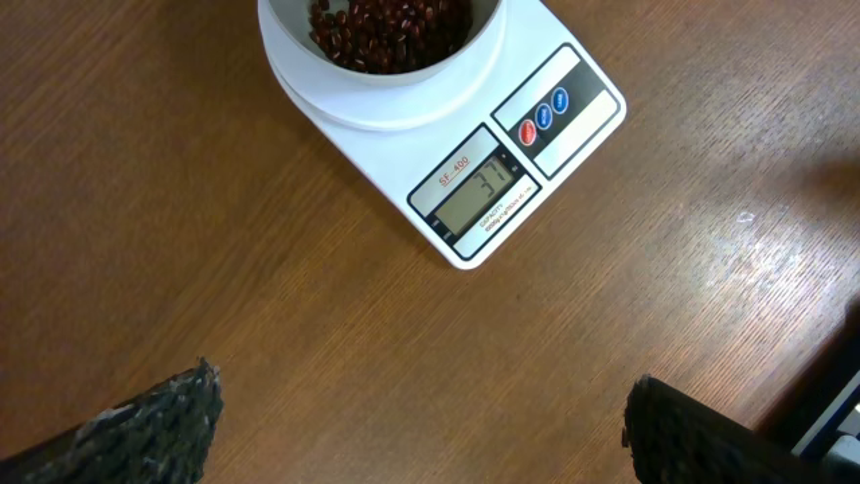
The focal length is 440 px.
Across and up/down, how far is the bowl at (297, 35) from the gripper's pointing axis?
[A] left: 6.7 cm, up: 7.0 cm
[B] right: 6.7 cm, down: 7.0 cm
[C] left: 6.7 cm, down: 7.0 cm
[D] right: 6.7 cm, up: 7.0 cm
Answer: [A] left: 6.7 cm, up: 7.0 cm
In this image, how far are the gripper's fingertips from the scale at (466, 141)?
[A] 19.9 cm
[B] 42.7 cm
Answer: [A] 19.9 cm
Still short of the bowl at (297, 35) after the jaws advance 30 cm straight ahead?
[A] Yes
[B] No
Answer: [B] No
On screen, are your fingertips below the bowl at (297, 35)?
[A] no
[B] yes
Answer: [B] yes
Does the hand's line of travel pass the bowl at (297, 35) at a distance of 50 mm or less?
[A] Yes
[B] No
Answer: [B] No
